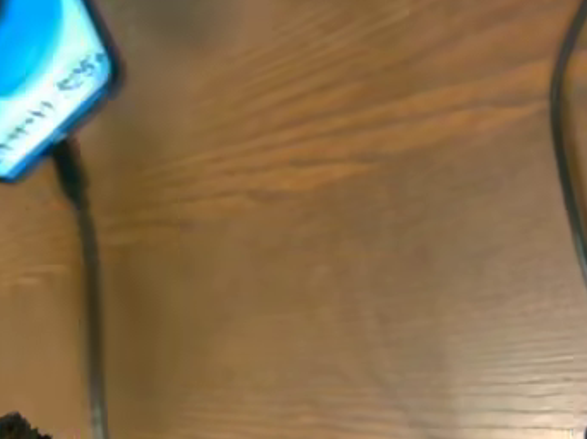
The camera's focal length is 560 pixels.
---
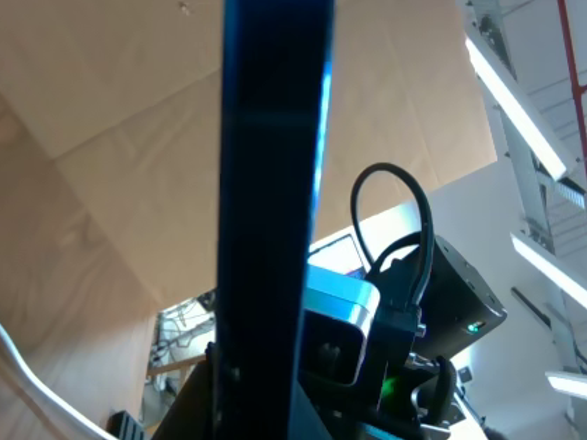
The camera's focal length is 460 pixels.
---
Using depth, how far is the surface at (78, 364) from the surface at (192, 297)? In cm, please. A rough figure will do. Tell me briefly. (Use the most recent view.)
roughly 40 cm
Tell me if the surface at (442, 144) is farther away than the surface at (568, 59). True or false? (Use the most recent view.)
false
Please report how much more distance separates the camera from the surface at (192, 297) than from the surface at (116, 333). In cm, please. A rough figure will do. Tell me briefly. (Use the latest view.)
Just about 24 cm.
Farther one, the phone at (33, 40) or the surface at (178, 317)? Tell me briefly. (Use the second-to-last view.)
The surface at (178, 317), I'd say.
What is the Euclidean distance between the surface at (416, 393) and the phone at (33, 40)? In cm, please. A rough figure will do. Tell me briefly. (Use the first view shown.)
The distance is about 27 cm.
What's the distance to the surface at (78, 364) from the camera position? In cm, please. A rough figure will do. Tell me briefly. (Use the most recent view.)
65 cm or so.
